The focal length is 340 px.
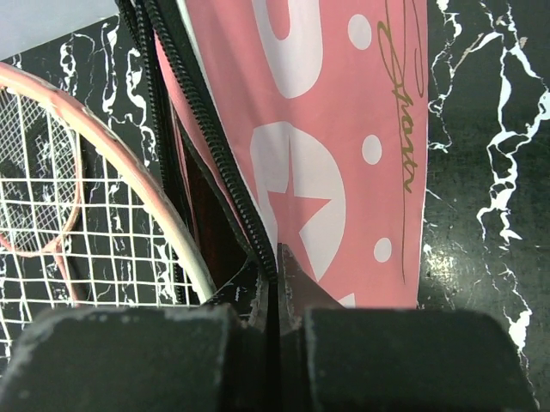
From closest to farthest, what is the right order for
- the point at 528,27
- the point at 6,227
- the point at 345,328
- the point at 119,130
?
1. the point at 345,328
2. the point at 528,27
3. the point at 119,130
4. the point at 6,227

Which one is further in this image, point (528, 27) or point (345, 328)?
point (528, 27)

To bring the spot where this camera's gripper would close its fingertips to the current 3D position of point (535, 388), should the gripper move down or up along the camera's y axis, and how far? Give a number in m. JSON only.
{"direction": "down", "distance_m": 0.110}

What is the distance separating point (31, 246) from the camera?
17.45 inches

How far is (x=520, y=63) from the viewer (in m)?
0.241

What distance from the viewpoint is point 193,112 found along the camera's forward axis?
3.82 inches

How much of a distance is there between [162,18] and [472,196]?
246 millimetres

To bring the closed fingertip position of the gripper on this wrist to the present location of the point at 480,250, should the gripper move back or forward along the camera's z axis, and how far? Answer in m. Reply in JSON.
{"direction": "forward", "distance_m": 0.103}

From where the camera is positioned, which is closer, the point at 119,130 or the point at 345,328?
the point at 345,328

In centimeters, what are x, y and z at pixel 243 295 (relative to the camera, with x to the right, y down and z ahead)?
(-0.9, 2.3, 8.9)

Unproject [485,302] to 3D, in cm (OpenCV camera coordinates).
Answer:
(15.7, 7.0, 25.2)

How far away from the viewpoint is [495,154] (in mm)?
248

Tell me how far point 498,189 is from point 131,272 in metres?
0.365

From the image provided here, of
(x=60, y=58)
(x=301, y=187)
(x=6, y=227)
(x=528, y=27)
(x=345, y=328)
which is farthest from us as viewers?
(x=6, y=227)

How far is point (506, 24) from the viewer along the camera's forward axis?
244 mm

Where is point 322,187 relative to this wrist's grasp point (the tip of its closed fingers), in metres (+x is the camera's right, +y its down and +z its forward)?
(0.023, -0.030, 0.014)

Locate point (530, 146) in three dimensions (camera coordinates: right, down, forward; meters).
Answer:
(0.182, -0.046, 0.240)

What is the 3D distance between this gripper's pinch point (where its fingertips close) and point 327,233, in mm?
32

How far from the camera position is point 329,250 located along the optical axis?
16.6 cm

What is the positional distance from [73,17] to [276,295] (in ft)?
1.465

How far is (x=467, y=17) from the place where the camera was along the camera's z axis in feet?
0.830

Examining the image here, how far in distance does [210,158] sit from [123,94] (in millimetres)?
340

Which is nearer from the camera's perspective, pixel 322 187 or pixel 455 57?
pixel 322 187

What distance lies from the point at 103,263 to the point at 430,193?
14.19 inches

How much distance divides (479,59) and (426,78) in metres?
0.038

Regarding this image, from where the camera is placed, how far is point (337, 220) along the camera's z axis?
0.170 metres

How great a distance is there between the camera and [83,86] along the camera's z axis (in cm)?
40.2
